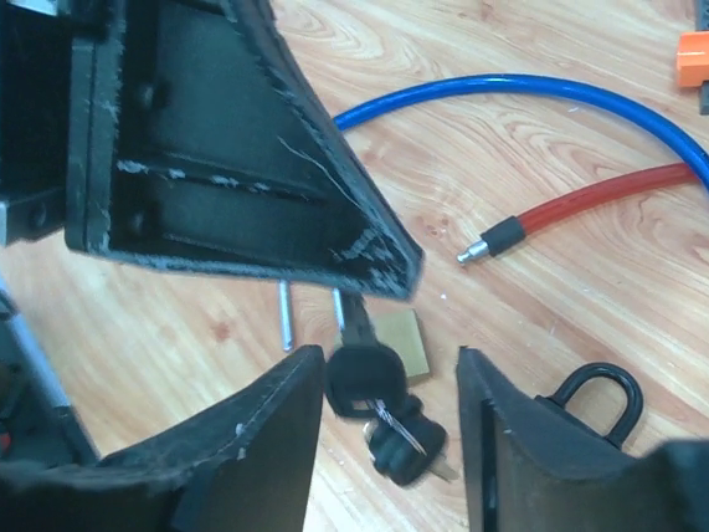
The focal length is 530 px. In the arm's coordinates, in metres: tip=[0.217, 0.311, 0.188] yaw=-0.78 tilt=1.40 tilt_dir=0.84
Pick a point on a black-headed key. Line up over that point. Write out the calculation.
Black-headed key: at (361, 373)
Spot straight below the gripper: (405, 383)
Gap right in the picture ~ -0.013 m
Gap up in the picture ~ 0.003 m
Picture right, in the arm's axes = (cos(yaw), sin(yaw)) = (cos(-0.78), sin(-0.78)) = (0.711, -0.703)
Picture up, in the arm's axes = (-sin(yaw), cos(yaw)) = (0.703, 0.711)
Move = gap right * picture right + gap up * picture up = -0.013 * (0.711, -0.703) + 0.003 * (0.703, 0.711) = (-0.007, 0.011) m
New position = tip + move = (0.217, 0.311) + (-0.007, 0.011) = (0.210, 0.322) m
Length of the move = sqrt((-0.007)**2 + 0.011**2) = 0.013 m
Lined up already (within 0.02 m)? 0.013 < 0.02, so yes
